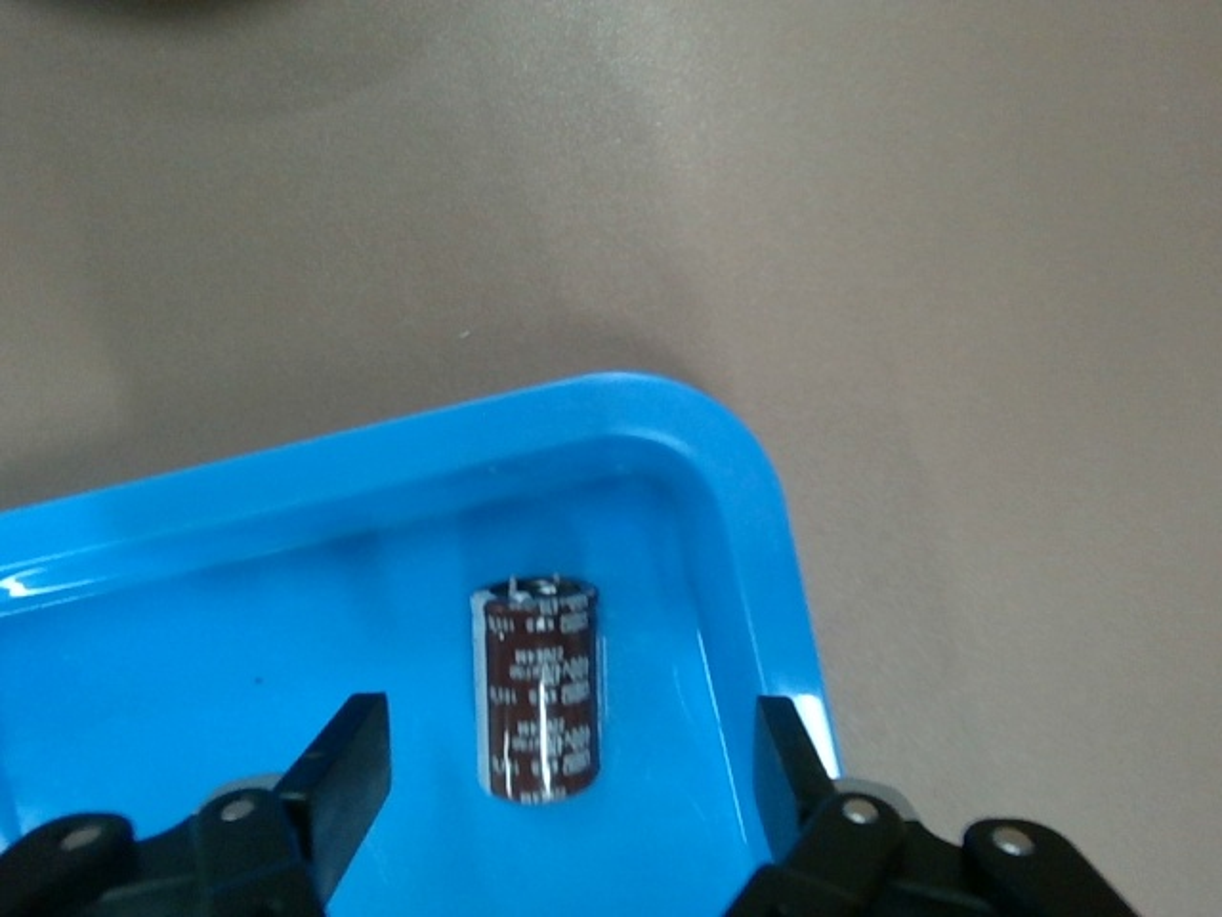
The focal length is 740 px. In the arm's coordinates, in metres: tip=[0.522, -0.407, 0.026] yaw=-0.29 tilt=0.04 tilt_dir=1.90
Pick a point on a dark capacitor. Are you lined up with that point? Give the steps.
Dark capacitor: at (541, 690)
Going straight down, the gripper lands at: (575, 725)
Offset right in the picture ≈ -0.008 m
Offset up in the picture ≈ 0.009 m
Picture right, in the arm's axes = (cos(yaw), sin(yaw)) = (cos(-0.29), sin(-0.29)) = (0.958, -0.286)
Picture up, in the arm's axes = (-sin(yaw), cos(yaw)) = (0.286, 0.958)
Move = offset right * picture right + offset up * picture up = -0.008 * (0.958, -0.286) + 0.009 * (0.286, 0.958) = (-0.005, 0.011) m
Goal = tip + move = (0.522, -0.407) + (-0.005, 0.011) = (0.517, -0.396) m
Length of the move = sqrt((-0.005)^2 + 0.011^2) = 0.012 m
Lined up (within 0.02 m)? 0.012 < 0.02, so yes
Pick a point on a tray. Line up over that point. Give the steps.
Tray: at (230, 574)
Going straight down, the gripper lands at: (575, 725)
Offset right in the picture ≈ -0.091 m
Offset up in the picture ≈ 0.033 m
Picture right, in the arm's axes = (cos(yaw), sin(yaw)) = (cos(-0.29), sin(-0.29)) = (0.958, -0.286)
Picture up, in the arm's axes = (-sin(yaw), cos(yaw)) = (0.286, 0.958)
Move = offset right * picture right + offset up * picture up = -0.091 * (0.958, -0.286) + 0.033 * (0.286, 0.958) = (-0.078, 0.058) m
Goal = tip + move = (0.522, -0.407) + (-0.078, 0.058) = (0.444, -0.349) m
Length of the move = sqrt((-0.078)^2 + 0.058^2) = 0.097 m
Lined up to begin with (within 0.02 m)? 0.097 >= 0.02, so no
